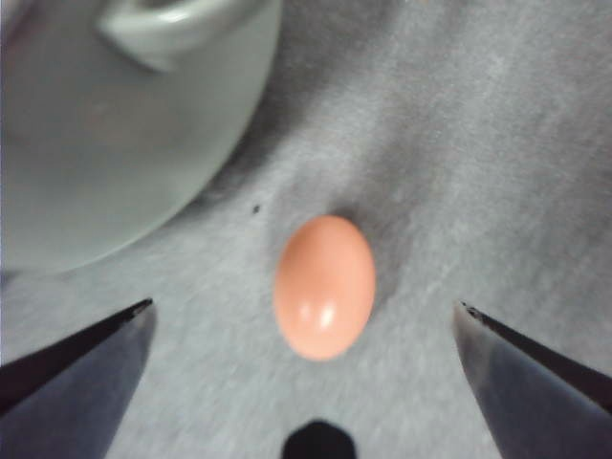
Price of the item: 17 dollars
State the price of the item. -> The item costs 17 dollars.
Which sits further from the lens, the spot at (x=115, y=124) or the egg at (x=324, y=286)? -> the egg
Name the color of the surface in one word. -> Gray
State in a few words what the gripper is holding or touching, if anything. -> Nothing, it's empty
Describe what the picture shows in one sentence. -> An orange-brown egg-shaped object lies on a gray surface between two open gripper fingers, with part of a rounded gray-green object at the upper left.
